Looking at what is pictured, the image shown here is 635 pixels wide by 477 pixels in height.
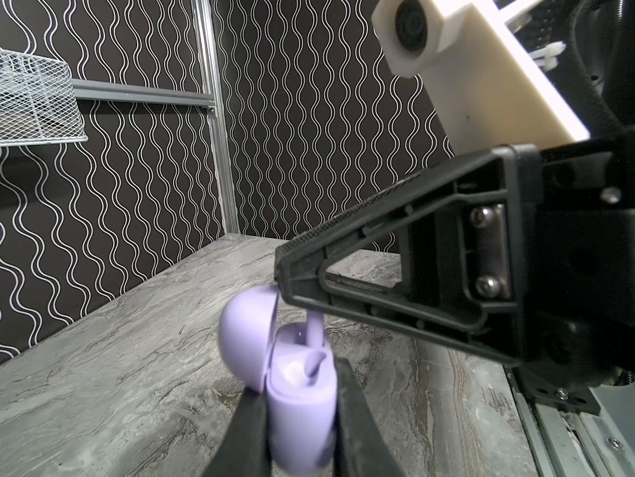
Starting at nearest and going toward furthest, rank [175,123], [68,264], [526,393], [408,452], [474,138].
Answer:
[474,138] < [408,452] < [526,393] < [68,264] < [175,123]

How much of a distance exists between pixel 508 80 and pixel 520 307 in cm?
7.2

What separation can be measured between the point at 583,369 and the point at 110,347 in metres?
0.561

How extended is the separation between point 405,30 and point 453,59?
0.022 m

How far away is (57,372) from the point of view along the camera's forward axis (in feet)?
1.277

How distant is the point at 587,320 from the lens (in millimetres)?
80

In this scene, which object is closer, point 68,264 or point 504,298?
point 504,298

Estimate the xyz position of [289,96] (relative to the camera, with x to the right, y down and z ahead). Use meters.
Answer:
(-0.078, -0.369, 0.718)

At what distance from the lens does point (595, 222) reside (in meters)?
0.076

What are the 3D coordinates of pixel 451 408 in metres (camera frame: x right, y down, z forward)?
(0.159, 0.188, 0.337)

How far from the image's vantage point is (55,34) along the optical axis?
44.7 centimetres

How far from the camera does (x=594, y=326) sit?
0.079 meters

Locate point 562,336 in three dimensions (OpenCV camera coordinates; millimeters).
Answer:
(69, 26, 80)

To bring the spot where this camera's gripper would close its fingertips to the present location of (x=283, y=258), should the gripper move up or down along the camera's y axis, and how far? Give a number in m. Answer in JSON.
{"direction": "up", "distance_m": 0.040}

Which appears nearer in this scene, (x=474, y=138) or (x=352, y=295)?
(x=352, y=295)

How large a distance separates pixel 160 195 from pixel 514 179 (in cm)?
77.0

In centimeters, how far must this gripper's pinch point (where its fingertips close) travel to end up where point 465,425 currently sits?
31.8

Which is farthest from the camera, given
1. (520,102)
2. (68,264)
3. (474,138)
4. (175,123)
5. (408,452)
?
(175,123)

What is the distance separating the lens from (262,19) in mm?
674

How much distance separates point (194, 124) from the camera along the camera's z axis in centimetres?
75.9

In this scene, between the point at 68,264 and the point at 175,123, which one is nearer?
the point at 68,264

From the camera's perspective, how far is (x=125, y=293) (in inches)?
22.59

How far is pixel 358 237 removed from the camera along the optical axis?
92 mm

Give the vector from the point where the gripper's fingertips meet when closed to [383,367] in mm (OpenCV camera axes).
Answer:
(98, 123, 293)

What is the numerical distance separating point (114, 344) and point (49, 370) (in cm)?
8.1

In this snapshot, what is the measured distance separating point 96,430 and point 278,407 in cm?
38.8

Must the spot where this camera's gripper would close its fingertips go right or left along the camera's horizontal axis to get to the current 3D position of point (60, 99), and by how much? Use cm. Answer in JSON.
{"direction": "left", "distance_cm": 37.1}
